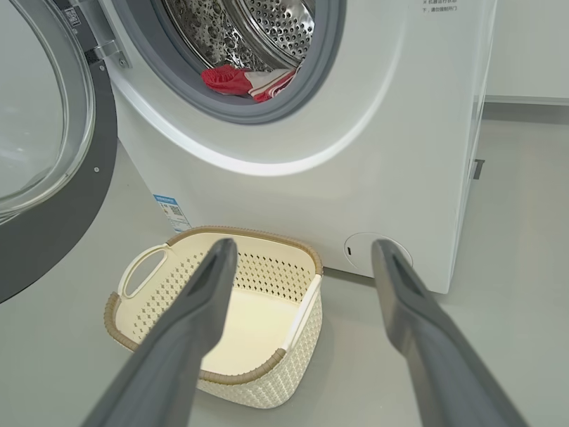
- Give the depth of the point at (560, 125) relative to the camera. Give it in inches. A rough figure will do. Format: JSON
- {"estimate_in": 33}
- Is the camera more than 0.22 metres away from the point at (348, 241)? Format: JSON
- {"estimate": true}
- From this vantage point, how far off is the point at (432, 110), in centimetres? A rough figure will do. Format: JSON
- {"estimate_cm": 37}
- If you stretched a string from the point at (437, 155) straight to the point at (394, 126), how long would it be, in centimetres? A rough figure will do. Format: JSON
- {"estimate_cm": 6}
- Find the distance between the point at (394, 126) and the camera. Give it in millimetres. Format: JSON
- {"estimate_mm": 396}
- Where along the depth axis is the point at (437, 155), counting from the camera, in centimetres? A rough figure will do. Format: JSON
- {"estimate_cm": 39}
